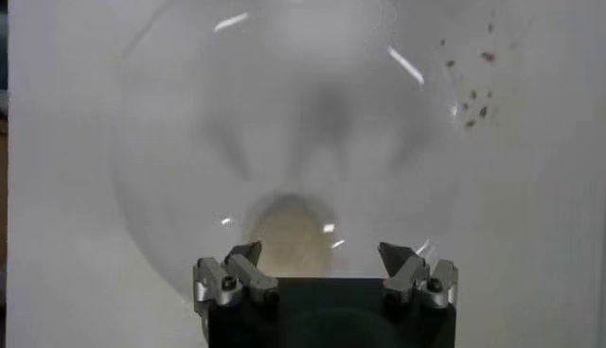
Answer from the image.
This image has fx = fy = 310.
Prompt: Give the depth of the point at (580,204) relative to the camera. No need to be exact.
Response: 0.33 m

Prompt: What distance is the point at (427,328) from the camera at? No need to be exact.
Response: 0.13 m

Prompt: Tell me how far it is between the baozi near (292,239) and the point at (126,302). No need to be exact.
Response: 0.17 m

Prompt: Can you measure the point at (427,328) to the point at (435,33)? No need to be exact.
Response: 0.28 m

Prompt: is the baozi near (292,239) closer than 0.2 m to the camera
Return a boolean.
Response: False

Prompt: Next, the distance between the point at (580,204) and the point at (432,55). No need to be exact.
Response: 0.23 m

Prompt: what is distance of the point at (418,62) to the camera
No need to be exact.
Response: 0.29 m

